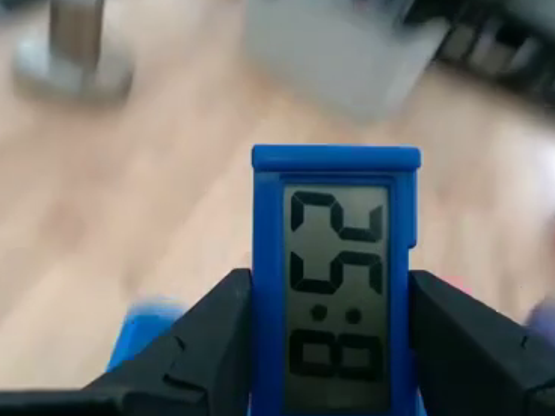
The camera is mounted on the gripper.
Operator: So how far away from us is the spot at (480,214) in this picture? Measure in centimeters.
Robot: 45.2
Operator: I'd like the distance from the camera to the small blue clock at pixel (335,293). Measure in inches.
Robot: 3.8
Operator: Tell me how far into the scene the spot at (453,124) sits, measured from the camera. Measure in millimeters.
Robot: 578
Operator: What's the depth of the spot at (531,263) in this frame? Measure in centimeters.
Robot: 42.1
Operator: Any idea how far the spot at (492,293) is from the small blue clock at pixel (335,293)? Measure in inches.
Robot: 12.7
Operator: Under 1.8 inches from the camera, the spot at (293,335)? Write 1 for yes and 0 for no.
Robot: 0
